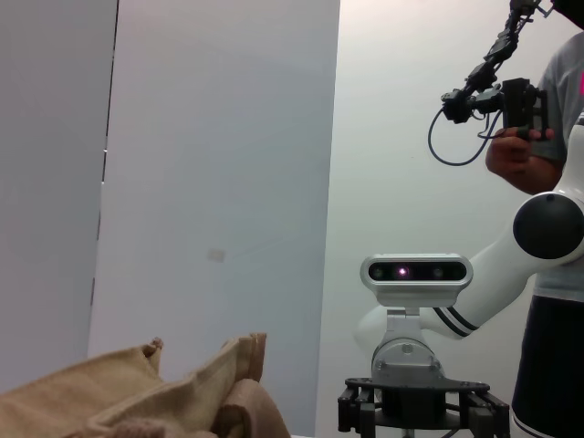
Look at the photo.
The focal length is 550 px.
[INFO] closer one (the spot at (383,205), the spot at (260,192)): spot at (260,192)
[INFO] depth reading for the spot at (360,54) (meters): 2.43
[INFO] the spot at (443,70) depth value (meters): 2.41
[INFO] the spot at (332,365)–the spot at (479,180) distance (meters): 0.96
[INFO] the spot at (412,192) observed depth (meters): 2.33
